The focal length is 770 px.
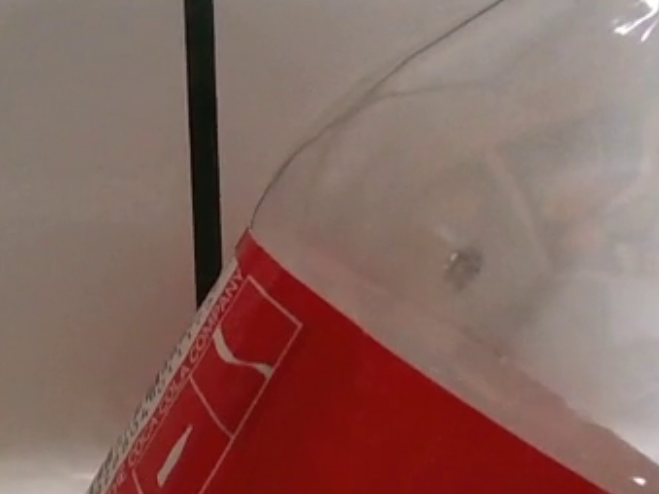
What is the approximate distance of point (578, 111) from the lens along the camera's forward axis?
4.32 inches

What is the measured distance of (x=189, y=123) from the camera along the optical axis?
10.7 cm

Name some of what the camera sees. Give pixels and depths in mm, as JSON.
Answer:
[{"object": "red label", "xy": [475, 491], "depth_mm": 55}]

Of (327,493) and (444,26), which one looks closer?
(327,493)

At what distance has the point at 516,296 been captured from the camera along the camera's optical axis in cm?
11.0

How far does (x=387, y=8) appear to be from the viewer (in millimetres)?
107

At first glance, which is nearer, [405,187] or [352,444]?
[352,444]

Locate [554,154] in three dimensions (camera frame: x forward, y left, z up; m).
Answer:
(0.110, -0.032, 0.013)

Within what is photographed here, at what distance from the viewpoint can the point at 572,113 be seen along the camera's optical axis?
11.0 centimetres

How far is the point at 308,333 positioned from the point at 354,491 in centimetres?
1.4

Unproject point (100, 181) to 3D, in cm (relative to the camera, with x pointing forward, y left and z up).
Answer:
(10.6, 3.2, 0.9)

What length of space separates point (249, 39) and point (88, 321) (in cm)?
4.5

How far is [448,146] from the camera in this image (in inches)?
4.27

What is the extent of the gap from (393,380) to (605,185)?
0.064 metres

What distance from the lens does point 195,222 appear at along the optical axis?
109mm

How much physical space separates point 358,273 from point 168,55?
39 millimetres

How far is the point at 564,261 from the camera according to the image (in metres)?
0.111
